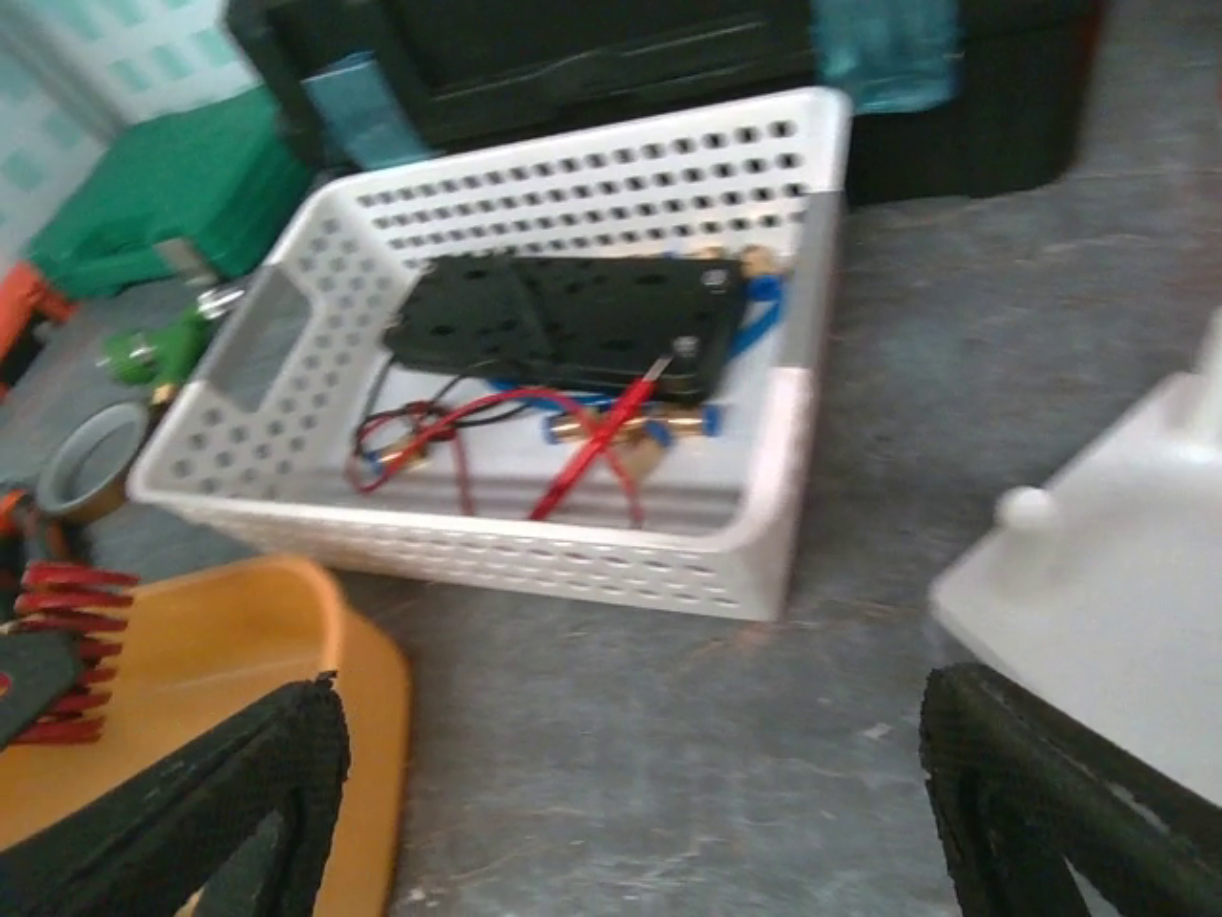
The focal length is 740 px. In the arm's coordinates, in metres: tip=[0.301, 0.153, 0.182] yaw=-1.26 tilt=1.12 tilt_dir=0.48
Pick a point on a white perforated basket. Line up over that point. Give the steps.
White perforated basket: pixel (243, 459)
Going straight down, the gripper lands at: (812, 868)
Gap right in the image ~ -0.246 m
Gap up in the image ~ 0.184 m
Image right, in the arm's axes = (cos(yaw), sin(yaw)) = (cos(-1.26), sin(-1.26)) = (0.306, -0.952)
Image up, in the arm's axes = (-sin(yaw), cos(yaw)) = (0.952, 0.306)
Move = gap right * image right + gap up * image up = -0.246 * (0.306, -0.952) + 0.184 * (0.952, 0.306) = (0.100, 0.290) m
New position = tip + move = (0.301, 0.153) + (0.100, 0.290) = (0.401, 0.443) m
Length of the move = sqrt(0.100**2 + 0.290**2) = 0.307 m
Already lined up (within 0.02 m)? 0.307 >= 0.02, so no
